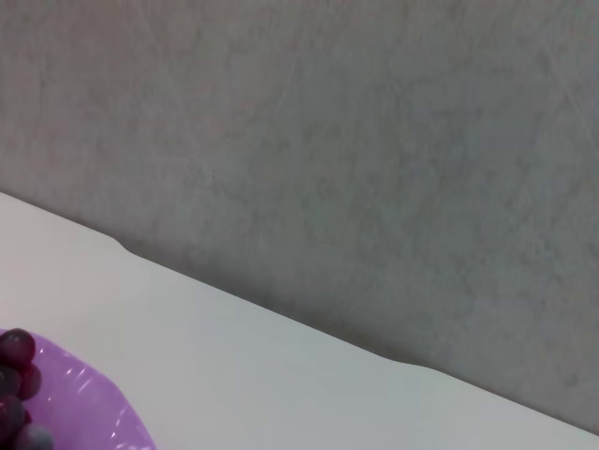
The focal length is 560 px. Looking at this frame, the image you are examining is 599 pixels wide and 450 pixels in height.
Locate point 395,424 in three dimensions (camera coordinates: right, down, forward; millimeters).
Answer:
(74, 162, 468)

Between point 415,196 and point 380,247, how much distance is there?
6.7 centimetres

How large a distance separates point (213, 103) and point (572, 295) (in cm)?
42.8

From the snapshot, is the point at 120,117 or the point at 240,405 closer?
the point at 240,405

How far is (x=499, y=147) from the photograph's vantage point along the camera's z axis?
1.801ft

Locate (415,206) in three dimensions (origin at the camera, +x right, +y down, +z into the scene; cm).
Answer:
(11.4, -2.0, 58.8)

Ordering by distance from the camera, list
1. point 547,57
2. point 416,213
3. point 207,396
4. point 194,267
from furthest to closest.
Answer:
point 194,267, point 416,213, point 547,57, point 207,396

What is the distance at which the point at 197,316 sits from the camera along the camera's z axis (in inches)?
22.19

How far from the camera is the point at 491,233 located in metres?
0.566

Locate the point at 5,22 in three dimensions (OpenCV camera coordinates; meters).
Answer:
(-0.391, -0.264, 0.742)

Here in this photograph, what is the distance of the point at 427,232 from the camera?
58.8 cm

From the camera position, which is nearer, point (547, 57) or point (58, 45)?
point (547, 57)

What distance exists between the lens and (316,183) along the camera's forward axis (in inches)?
24.48

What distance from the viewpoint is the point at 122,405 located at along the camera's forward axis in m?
0.270

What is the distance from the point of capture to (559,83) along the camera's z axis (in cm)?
52.2

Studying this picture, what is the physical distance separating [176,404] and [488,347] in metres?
0.335

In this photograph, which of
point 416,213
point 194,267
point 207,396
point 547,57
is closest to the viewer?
point 207,396

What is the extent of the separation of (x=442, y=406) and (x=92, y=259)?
0.401 m

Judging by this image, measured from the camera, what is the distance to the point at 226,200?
0.666 metres

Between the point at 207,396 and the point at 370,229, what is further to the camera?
the point at 370,229

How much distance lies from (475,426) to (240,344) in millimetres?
223

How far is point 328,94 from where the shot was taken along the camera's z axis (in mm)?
599

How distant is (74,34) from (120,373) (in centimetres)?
46.9
